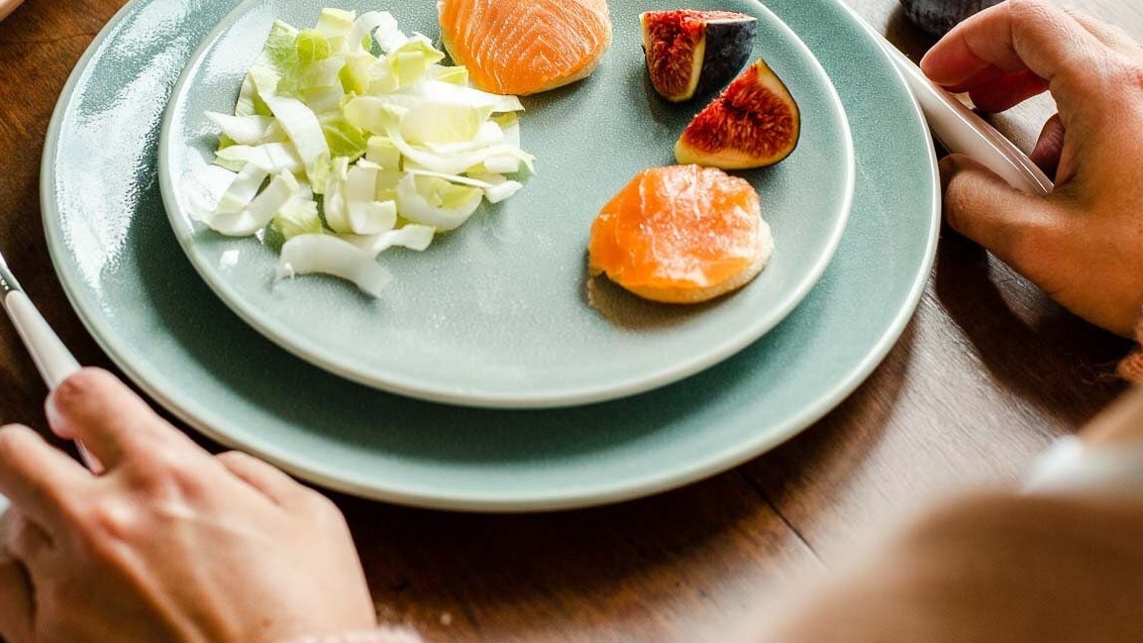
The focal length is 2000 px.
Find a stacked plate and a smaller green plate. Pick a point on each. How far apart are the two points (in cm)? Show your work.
Stacked plate: pixel (517, 268), depth ≈ 60.3 cm
Smaller green plate: pixel (539, 237), depth ≈ 61.2 cm
Difference across the image ≈ 1.1 cm
Depth difference = 61.2 − 60.3 = 0.9 cm
Total distance = √(difference across the image² + depth difference²) = √(1.1² + 0.9²) = 1.4 cm
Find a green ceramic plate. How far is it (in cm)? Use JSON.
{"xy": [422, 433], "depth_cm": 57.1}
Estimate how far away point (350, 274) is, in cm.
59.3
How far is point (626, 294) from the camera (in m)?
0.594
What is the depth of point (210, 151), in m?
0.622
